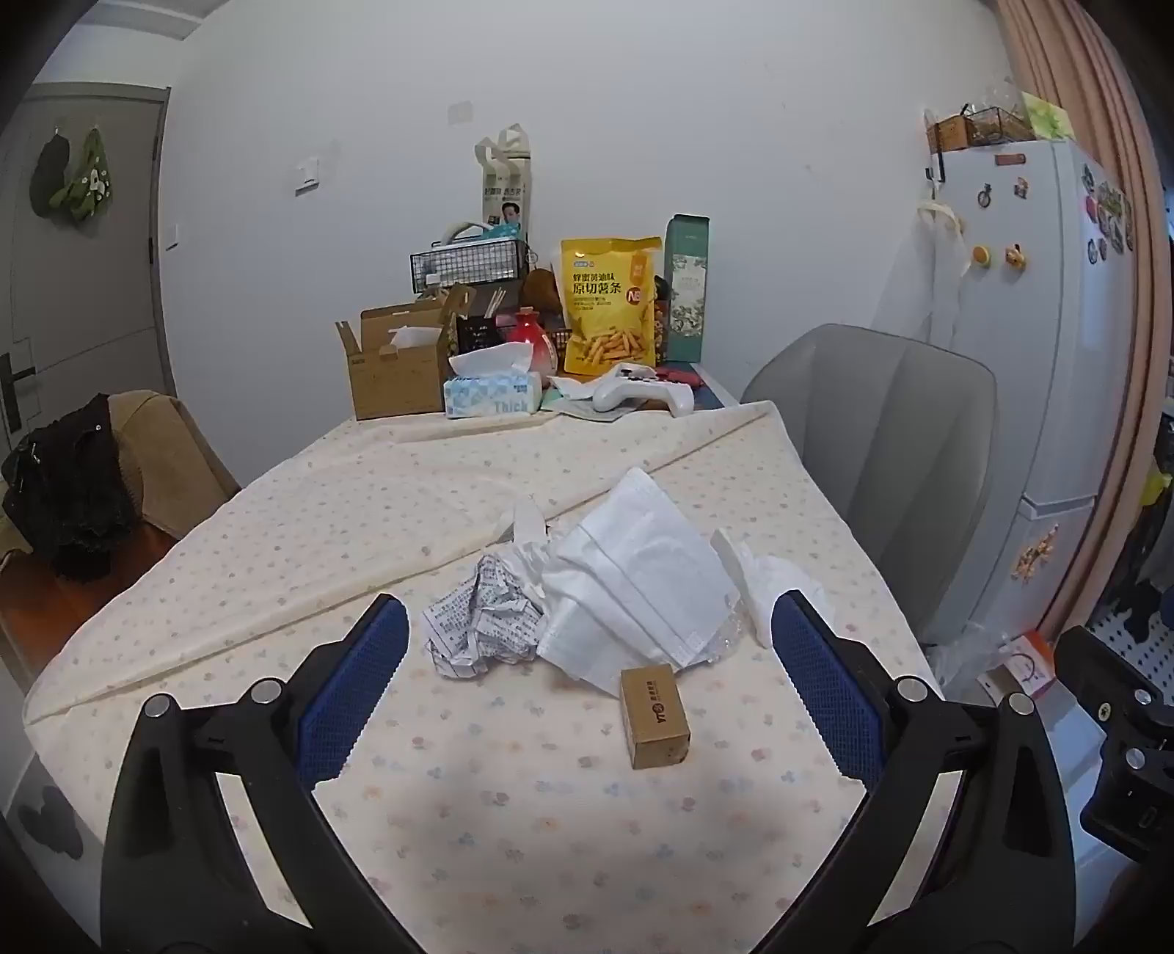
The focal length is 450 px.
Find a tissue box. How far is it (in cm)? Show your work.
Position in the image: (511, 392)
Opposite edges: (443, 397), (541, 391)
Size in pixels = sqrt((541 - 443)^2 + (397 - 391)^2) = 98 px
Real size: about 15.0 cm
Depth = focal length * real size / size in pixels = 450 * 15.0 / 98 = 68.9 cm
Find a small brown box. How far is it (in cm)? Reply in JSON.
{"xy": [650, 700], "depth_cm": 19.7}
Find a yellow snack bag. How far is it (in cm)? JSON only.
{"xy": [609, 282], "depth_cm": 84.8}
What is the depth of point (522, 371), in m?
0.677
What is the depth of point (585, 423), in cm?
63.7
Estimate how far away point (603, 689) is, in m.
0.224
